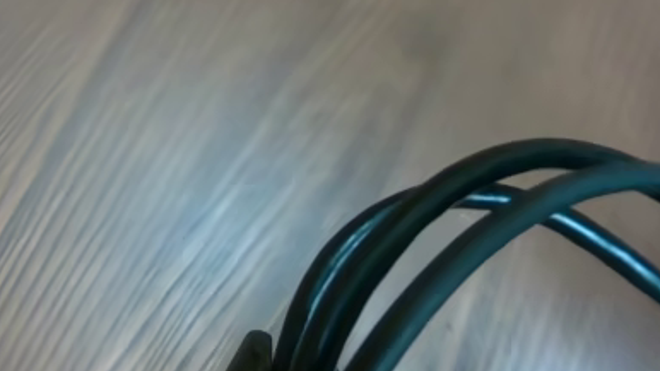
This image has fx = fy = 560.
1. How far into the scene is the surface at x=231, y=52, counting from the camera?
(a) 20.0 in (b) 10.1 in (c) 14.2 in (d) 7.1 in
(c) 14.2 in
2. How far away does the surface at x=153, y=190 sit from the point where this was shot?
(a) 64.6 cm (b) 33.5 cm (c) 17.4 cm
(b) 33.5 cm
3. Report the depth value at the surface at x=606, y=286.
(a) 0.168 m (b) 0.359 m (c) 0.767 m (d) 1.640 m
(b) 0.359 m
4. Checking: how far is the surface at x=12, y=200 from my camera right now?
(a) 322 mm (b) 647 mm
(a) 322 mm
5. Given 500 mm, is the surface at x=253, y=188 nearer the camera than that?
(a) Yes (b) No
(a) Yes
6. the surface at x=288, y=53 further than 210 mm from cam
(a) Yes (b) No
(a) Yes
